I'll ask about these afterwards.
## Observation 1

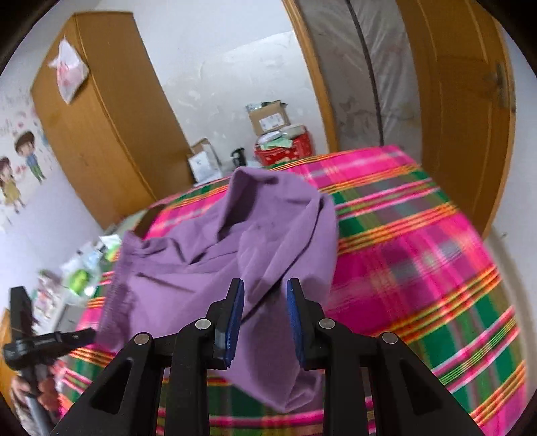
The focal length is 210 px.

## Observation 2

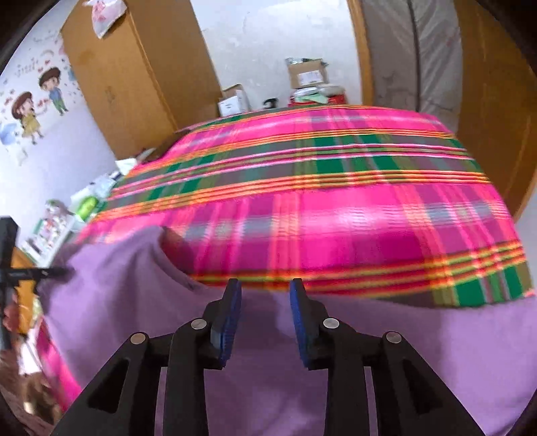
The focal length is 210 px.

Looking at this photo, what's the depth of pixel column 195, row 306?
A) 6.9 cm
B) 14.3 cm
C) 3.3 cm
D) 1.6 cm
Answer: B) 14.3 cm
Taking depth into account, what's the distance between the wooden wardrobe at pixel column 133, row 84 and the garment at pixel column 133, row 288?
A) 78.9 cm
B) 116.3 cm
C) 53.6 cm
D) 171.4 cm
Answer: B) 116.3 cm
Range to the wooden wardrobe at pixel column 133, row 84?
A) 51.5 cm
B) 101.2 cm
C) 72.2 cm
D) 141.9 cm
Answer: C) 72.2 cm
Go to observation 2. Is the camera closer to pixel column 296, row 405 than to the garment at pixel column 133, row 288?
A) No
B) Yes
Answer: B) Yes
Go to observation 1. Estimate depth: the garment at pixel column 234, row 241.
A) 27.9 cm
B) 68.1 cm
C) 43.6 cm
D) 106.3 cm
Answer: A) 27.9 cm
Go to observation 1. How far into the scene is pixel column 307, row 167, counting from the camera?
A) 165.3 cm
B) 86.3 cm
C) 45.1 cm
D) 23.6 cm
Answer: C) 45.1 cm
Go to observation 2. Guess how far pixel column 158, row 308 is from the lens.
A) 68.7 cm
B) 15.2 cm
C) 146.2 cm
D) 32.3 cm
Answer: B) 15.2 cm
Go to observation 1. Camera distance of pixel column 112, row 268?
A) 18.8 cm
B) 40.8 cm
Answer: B) 40.8 cm
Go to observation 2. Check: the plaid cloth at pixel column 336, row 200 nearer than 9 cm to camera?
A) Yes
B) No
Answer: B) No
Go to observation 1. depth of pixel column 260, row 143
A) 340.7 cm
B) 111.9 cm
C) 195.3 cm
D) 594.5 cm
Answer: B) 111.9 cm
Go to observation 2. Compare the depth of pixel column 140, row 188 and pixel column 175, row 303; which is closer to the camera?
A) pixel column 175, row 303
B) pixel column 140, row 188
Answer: A) pixel column 175, row 303
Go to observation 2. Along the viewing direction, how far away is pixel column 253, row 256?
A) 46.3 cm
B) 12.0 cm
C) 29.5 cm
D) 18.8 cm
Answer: D) 18.8 cm
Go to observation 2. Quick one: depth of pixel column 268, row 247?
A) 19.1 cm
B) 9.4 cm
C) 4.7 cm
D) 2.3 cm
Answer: A) 19.1 cm
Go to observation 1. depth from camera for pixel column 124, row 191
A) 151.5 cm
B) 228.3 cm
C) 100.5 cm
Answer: C) 100.5 cm
